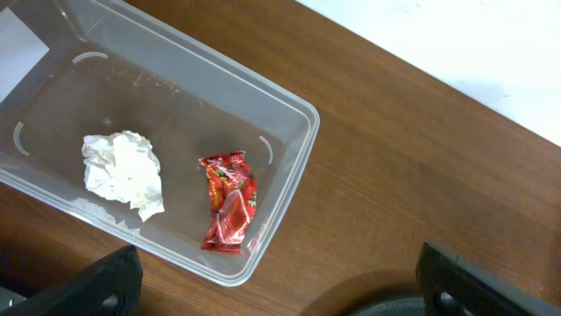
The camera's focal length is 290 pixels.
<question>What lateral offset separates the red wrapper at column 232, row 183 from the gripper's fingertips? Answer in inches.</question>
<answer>2.2 in to the left</answer>
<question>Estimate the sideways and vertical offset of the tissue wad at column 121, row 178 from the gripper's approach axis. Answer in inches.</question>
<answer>6.6 in to the left; 3.0 in down</answer>
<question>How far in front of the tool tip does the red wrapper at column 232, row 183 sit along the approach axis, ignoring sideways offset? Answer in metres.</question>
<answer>0.205 m</answer>
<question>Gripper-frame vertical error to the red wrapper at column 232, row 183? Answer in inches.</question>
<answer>3.7 in down</answer>
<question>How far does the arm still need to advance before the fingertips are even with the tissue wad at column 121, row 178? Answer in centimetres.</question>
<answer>18.4 cm</answer>
